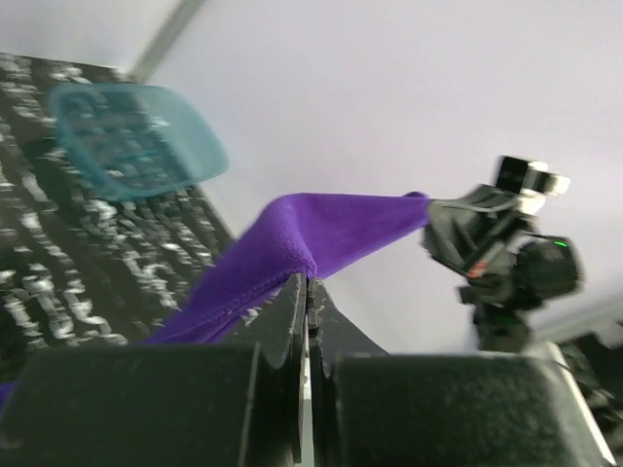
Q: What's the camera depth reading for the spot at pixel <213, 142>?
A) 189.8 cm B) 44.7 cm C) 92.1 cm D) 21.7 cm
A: C) 92.1 cm
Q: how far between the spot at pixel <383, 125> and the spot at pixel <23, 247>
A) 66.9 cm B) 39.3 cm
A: A) 66.9 cm
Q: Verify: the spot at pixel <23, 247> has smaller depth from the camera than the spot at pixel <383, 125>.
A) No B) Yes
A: B) Yes
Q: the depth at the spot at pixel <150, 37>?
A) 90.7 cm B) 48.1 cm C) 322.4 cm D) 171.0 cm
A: A) 90.7 cm
